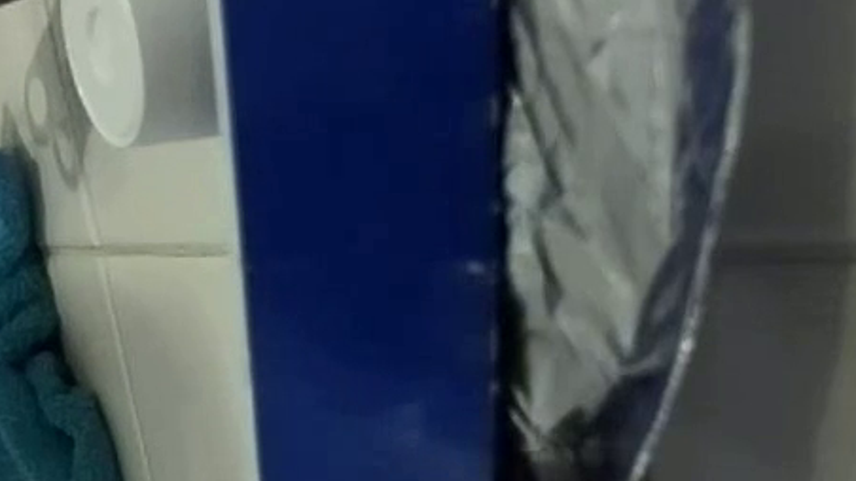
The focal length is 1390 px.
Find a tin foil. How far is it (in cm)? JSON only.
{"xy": [603, 55], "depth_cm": 15.1}
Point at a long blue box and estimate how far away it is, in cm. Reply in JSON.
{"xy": [364, 154], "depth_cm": 15.8}
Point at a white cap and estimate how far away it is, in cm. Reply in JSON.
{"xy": [137, 40], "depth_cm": 24.2}
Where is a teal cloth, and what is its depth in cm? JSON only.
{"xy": [8, 381], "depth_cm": 48.6}
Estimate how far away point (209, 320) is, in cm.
37.8
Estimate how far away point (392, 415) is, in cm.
16.6
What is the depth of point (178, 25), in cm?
24.3
